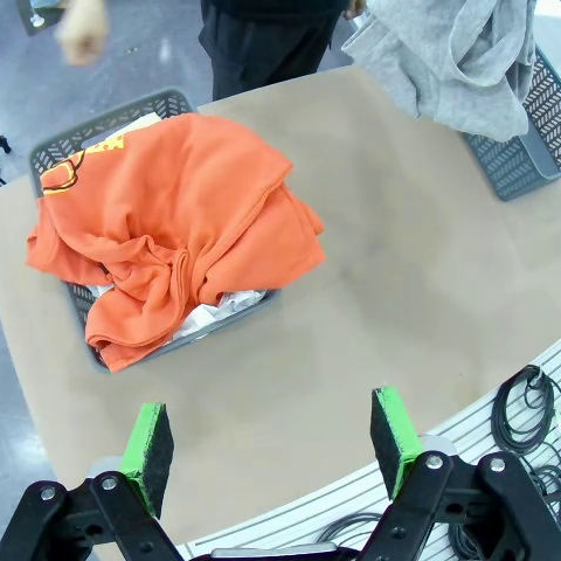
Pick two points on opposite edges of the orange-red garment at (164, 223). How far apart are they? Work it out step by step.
Real span ~ 19.4 cm
Opposite edges: (120, 137), (205, 303)
Span in pixels = sqrt((205 - 120)**2 + (303 - 137)**2) = 186 px
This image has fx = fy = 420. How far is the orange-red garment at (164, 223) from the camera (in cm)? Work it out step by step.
Distance = focal length * real span / span in pixels = 420 * 19.4 / 186 = 43.8 cm
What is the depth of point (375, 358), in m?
0.572
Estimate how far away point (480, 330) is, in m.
0.591
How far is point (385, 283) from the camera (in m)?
0.594
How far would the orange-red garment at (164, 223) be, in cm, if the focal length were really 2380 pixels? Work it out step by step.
Distance = focal length * real span / span in pixels = 2380 * 19.4 / 186 = 248.2 cm
